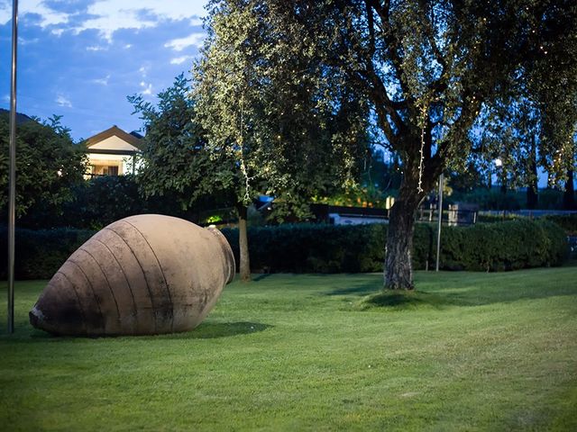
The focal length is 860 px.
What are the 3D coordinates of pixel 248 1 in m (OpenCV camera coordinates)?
(-0.79, -4.23, 16.98)

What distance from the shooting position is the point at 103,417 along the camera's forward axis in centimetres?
728

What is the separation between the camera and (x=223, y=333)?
43.3 feet

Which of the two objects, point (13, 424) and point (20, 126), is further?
point (20, 126)

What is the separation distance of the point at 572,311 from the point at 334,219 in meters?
27.6

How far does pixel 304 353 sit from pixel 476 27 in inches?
300

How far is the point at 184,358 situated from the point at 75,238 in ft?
64.9

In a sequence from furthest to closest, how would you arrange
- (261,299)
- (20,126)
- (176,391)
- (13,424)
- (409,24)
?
(20,126)
(261,299)
(409,24)
(176,391)
(13,424)

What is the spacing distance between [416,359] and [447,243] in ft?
78.8

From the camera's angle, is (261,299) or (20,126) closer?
(261,299)

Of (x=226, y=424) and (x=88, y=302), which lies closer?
(x=226, y=424)

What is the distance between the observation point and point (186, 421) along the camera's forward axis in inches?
284

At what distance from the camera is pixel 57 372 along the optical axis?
359 inches

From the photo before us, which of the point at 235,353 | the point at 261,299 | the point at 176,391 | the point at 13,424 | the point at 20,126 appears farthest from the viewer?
the point at 20,126

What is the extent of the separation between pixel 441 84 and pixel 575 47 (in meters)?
2.48

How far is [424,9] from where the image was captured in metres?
16.1

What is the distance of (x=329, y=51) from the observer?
16812 mm

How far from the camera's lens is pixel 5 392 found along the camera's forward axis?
317 inches

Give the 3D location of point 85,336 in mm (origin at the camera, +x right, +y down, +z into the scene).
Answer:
(-2826, 1673, 11992)

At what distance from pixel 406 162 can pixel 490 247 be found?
53.7ft

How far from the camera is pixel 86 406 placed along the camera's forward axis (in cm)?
762

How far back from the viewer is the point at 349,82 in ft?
56.7

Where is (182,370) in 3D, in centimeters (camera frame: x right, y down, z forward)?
(-115, 167, 934)
